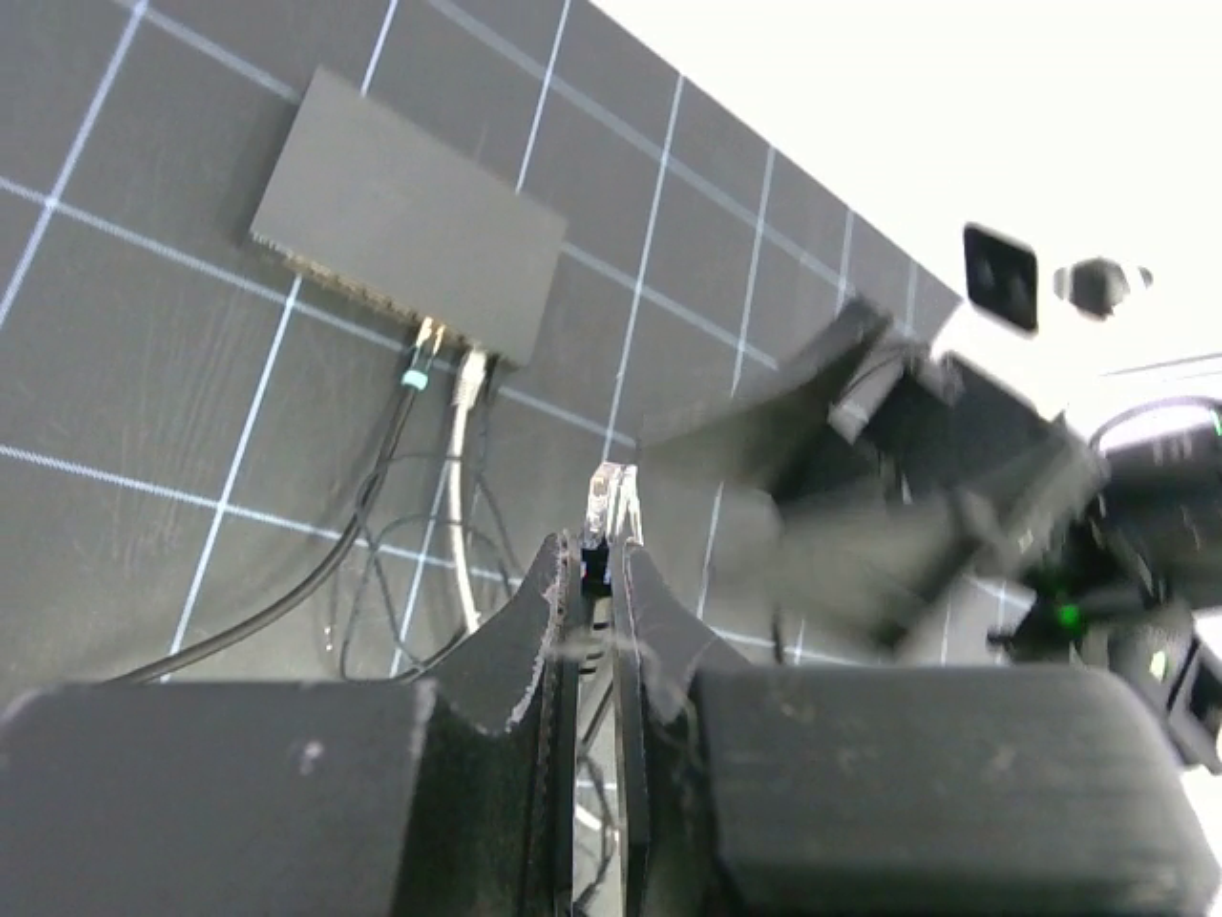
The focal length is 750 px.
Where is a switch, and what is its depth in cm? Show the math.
Position in the image: (409, 214)
Edges: (282, 156), (548, 289)
Size in the image = sqrt((548 - 282)^2 + (289 - 156)^2) = 297 px
Real size ≈ 15.4 cm
Depth = focal length * real size / size in the image = 750 * 15.4 / 297 = 38.9 cm
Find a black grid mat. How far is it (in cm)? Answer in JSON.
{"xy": [113, 383], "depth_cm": 32.9}
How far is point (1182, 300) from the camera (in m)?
0.77
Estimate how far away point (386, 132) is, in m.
0.39
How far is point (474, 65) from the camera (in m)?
0.46
